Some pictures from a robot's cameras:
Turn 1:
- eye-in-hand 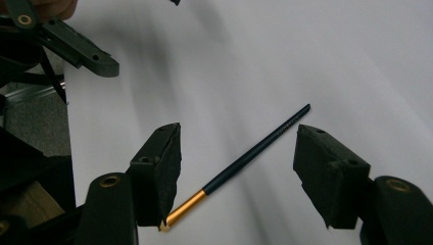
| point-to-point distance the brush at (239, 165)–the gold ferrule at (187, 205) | 2.0 inches |
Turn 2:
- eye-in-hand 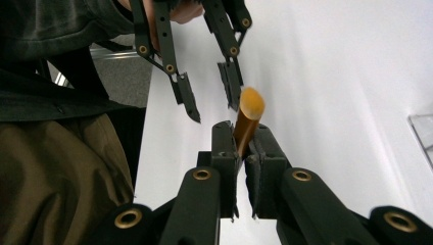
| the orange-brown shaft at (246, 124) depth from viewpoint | 3.3 inches |
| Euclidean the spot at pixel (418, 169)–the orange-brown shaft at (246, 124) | 9.9 inches |
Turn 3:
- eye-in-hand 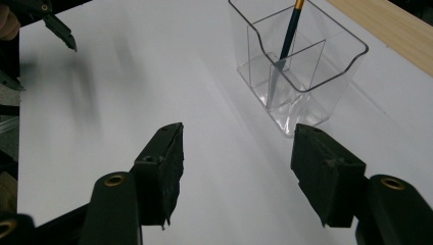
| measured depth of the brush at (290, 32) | 8.7 inches |
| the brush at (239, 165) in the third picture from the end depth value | 7.0 inches |
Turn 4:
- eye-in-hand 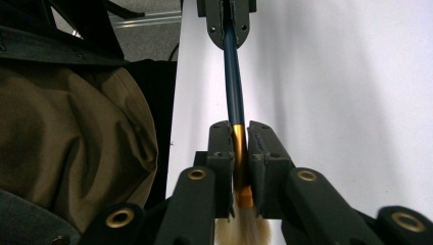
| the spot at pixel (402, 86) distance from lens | 8.1 inches |
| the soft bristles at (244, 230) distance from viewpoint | 3.3 inches |
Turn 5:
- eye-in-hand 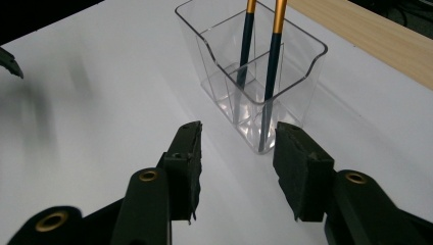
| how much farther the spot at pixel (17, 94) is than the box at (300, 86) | 7.3 inches |
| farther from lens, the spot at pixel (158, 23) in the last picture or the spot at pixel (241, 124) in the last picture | The spot at pixel (158, 23) in the last picture |
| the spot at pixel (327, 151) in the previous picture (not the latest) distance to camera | 7.5 inches |
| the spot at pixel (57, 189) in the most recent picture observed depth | 9.8 inches |
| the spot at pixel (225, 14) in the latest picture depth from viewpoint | 8.8 inches |
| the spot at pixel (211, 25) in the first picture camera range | 9.6 inches |
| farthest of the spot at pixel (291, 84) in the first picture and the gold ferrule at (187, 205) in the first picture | The spot at pixel (291, 84) in the first picture |
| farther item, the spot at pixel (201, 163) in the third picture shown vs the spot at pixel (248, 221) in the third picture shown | The spot at pixel (201, 163) in the third picture shown |
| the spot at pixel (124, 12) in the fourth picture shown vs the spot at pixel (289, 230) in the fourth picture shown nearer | The spot at pixel (289, 230) in the fourth picture shown |
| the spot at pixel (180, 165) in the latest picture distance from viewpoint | 2.8 inches |
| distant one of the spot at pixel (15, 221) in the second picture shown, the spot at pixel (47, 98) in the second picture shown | The spot at pixel (47, 98) in the second picture shown |
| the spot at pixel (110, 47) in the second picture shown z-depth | 50.6 inches |
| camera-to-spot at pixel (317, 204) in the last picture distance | 2.9 inches |
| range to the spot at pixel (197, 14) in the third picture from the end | 15.6 inches |
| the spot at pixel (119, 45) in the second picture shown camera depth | 52.5 inches |
